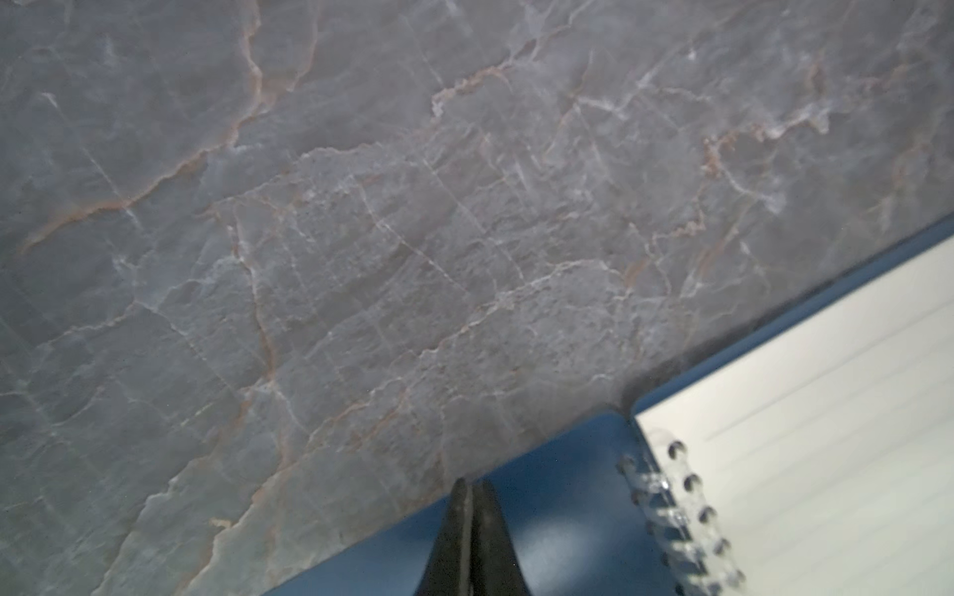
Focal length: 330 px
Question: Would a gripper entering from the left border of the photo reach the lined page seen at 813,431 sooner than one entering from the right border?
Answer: no

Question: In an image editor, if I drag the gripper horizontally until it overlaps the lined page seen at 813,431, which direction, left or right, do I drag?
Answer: right

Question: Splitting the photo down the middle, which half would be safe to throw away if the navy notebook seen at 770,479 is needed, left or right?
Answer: left

